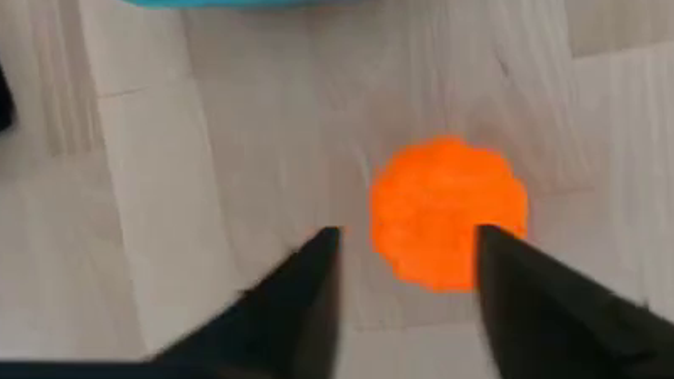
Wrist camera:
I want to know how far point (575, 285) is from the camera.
Maybe 7.6 centimeters.
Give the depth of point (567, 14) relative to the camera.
It's about 18.3 centimeters away.
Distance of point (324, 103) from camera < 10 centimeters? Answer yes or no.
No.
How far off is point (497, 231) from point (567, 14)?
Approximately 11.9 centimeters.
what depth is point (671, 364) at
Roughly 5.5 centimeters from the viewpoint.
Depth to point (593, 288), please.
Maybe 7.5 centimeters.
